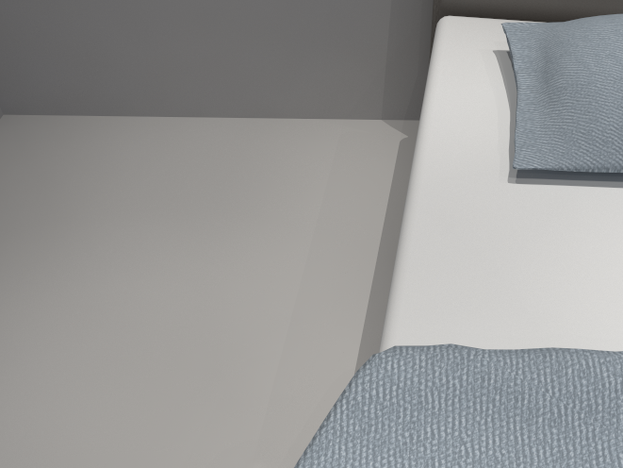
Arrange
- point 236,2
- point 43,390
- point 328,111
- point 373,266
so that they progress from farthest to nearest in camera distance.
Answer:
1. point 328,111
2. point 236,2
3. point 373,266
4. point 43,390

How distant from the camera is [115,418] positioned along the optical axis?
1756mm

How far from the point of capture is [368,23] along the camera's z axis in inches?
84.9

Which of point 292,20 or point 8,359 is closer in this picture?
point 8,359

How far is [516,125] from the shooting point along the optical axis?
1.60 meters

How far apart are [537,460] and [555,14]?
118 cm

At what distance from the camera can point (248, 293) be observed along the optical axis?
1968 millimetres

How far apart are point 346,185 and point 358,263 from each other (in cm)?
27

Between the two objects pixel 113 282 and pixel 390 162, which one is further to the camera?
pixel 390 162

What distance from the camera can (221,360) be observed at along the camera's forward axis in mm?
1841

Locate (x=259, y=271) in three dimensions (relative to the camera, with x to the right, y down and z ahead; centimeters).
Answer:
(-12, 9, 202)

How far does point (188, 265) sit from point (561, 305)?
0.98 meters

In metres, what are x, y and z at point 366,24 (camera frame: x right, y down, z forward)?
(0.14, -0.53, 2.16)

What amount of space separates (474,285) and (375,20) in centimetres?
98

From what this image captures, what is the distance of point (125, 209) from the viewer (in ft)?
7.17

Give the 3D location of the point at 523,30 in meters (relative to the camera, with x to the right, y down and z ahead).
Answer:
(0.45, -0.43, 1.77)

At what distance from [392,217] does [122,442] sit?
2.81 feet

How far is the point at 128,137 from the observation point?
238cm

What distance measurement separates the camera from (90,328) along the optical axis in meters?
1.92

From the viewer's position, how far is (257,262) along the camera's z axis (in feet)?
6.67

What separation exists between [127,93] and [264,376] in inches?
39.4

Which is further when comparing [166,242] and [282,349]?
[166,242]

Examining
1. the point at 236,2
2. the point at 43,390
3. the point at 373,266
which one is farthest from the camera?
the point at 236,2
